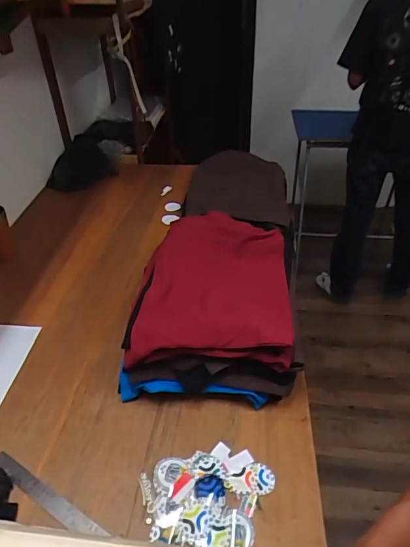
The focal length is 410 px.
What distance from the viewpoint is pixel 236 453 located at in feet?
2.442

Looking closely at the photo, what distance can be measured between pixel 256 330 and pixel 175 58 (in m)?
1.595

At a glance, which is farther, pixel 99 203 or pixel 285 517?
pixel 99 203

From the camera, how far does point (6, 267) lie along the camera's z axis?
1.229m

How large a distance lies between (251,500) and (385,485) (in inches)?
40.47

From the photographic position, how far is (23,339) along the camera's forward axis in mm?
960

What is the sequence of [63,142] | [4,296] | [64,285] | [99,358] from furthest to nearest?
[63,142] > [4,296] > [64,285] > [99,358]

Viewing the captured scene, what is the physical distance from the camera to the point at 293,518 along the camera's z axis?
0.661 meters

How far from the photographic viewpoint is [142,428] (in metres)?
0.783

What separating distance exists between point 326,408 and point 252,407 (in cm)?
102.2

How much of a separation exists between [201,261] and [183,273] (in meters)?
0.063

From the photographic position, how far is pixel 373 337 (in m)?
2.017

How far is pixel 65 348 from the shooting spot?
3.053 feet

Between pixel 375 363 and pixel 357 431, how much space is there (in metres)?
0.388

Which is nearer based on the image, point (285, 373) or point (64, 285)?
point (285, 373)

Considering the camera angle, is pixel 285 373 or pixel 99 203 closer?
pixel 285 373

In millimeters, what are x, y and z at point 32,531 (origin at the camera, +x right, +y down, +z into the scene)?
(-211, 315, 505)

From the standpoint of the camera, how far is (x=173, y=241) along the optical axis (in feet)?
3.467

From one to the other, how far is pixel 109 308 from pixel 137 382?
0.981ft

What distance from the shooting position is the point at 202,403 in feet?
2.688

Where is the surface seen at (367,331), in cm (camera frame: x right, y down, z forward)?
(81.0, 28.7, 205.1)

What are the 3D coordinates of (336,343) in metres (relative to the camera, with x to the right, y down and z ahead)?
(0.633, 0.335, 1.984)

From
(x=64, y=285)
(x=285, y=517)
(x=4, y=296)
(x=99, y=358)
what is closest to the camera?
(x=285, y=517)
